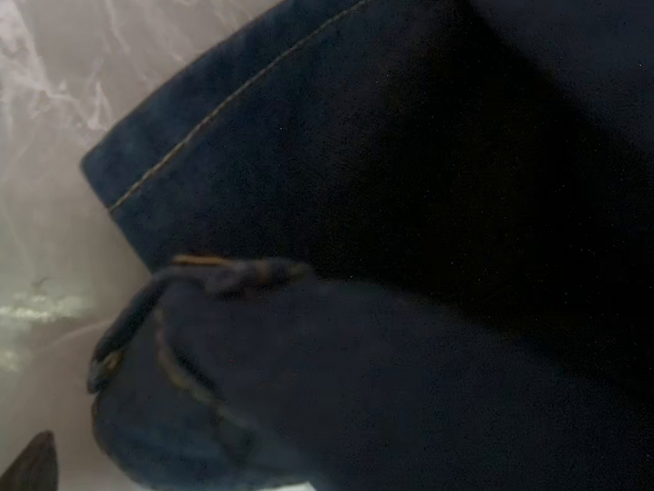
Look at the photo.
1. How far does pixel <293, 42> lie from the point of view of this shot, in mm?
approximately 128 mm
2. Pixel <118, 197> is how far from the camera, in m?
approximately 0.110 m
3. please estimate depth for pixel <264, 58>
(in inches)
approximately 4.9 in
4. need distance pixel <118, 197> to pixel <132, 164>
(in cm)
approximately 1.0 cm
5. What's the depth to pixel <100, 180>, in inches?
approximately 4.2 in
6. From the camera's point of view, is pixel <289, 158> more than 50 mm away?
yes
